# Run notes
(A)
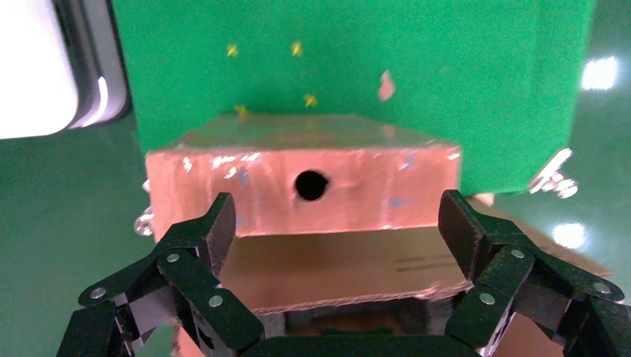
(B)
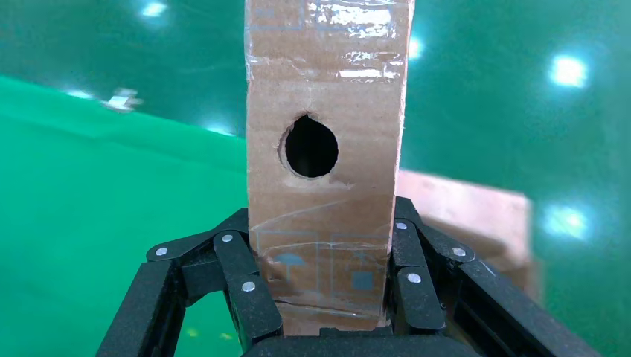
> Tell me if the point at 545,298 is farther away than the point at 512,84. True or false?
false
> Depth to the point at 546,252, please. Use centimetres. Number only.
52.6
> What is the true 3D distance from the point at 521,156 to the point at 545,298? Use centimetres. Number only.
23.9
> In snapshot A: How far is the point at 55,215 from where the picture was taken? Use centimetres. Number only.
42.8
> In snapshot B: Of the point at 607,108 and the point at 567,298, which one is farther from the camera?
point at 607,108
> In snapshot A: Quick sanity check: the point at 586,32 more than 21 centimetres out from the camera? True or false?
true
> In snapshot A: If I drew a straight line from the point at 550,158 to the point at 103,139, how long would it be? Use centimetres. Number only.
57.9
